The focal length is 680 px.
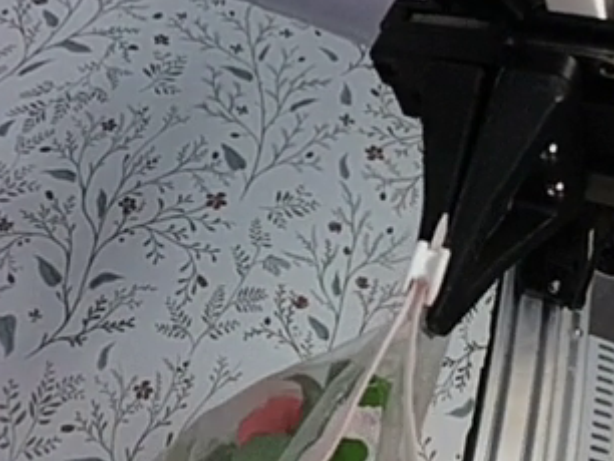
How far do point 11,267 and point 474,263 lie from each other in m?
0.422

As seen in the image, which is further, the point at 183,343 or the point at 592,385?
the point at 592,385

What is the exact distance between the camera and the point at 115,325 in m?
0.503

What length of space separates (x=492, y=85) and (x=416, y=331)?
7.7cm

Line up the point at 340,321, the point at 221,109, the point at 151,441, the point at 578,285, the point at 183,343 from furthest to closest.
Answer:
the point at 221,109 → the point at 578,285 → the point at 340,321 → the point at 183,343 → the point at 151,441

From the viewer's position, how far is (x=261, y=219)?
58.1cm

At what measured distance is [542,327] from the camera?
1.870 feet

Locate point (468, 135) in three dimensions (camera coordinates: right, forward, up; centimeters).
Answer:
(4.7, 19.5, 2.8)

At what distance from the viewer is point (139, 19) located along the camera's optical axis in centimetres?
68.8

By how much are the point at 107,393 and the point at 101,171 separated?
0.661 feet

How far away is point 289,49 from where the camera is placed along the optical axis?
70.5 centimetres

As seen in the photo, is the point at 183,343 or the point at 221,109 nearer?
the point at 183,343

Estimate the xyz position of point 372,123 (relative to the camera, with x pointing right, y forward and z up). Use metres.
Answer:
(0.064, 0.667, 0.106)

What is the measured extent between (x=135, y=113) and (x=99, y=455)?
0.317m

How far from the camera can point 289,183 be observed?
0.608m

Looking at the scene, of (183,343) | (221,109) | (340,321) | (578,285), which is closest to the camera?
(183,343)

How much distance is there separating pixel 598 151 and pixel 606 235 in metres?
0.468

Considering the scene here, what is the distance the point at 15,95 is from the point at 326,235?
12.70 inches

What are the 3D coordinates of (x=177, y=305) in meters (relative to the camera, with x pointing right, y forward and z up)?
(-0.100, 0.522, -0.059)

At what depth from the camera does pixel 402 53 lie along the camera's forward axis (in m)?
0.216

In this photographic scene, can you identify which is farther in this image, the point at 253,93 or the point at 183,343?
the point at 253,93

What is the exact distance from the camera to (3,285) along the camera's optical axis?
50.0 centimetres

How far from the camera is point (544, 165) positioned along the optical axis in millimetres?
204
